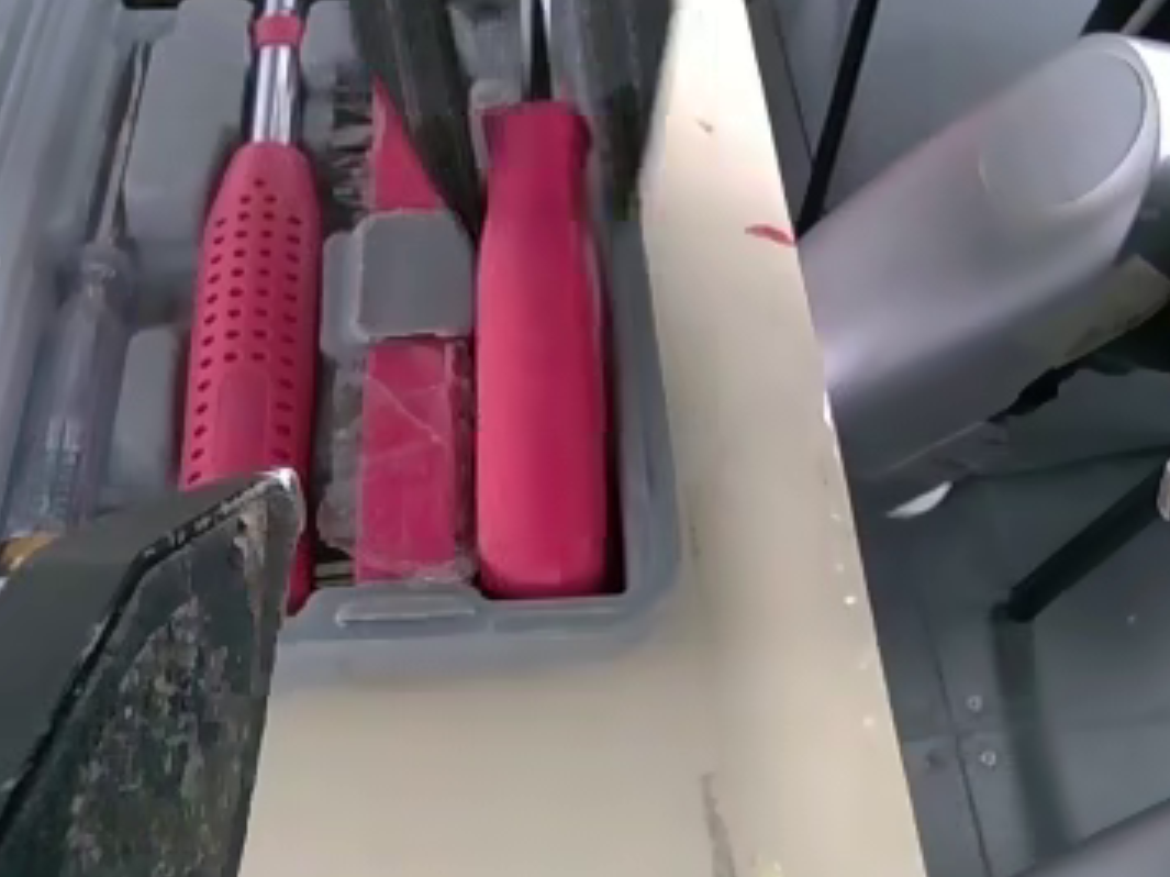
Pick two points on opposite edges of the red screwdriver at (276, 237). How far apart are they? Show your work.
Physical size ~ 2.1 cm
Endpoints: (206, 233), (321, 241)
Size in pixels = sqrt((321 - 206)**2 + (241 - 233)**2) = 115 px
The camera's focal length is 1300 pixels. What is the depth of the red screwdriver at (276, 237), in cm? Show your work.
Distance = focal length * physical size / size in pixels = 1300 * 2.1 / 115 = 23.7 cm
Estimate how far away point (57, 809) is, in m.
0.062
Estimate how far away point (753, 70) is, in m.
0.300
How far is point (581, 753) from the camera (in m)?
0.207
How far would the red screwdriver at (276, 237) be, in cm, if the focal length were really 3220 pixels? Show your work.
Distance = focal length * physical size / size in pixels = 3220 * 2.1 / 115 = 58.8 cm
